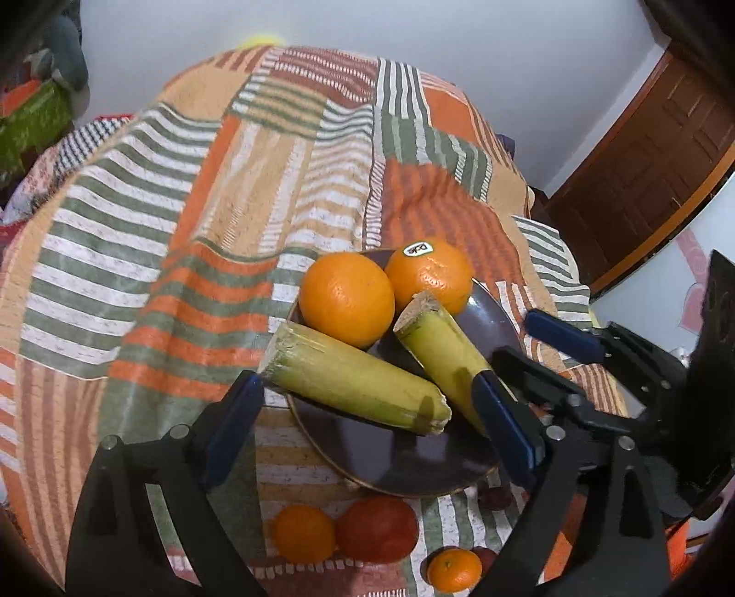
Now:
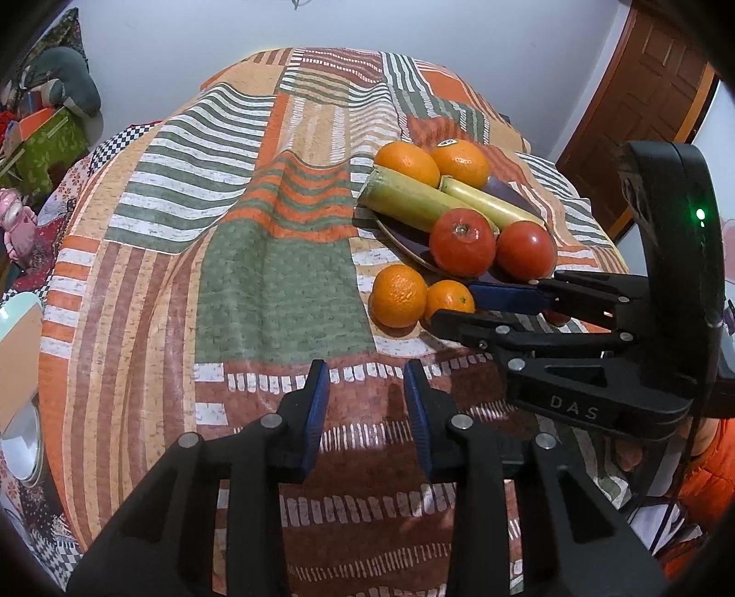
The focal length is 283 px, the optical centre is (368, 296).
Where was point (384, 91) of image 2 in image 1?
[366, 119]
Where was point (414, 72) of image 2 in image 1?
[414, 89]
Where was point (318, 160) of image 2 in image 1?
[244, 244]
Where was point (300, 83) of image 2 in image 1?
[260, 102]
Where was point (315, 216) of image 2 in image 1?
[218, 362]
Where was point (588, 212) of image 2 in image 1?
[584, 306]
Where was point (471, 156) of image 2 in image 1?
[449, 278]
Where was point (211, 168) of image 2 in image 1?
[116, 255]
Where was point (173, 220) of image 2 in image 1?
[77, 333]
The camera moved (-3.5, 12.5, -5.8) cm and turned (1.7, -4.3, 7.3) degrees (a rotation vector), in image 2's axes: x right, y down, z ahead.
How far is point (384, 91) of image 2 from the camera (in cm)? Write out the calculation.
In image 1: (366, 119)
Lens distortion: too large to triangulate
Depth by eye ~ 39.6 cm
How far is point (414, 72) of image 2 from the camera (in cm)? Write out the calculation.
In image 1: (414, 89)
Lens distortion: too large to triangulate
Depth by eye ~ 50.9 cm
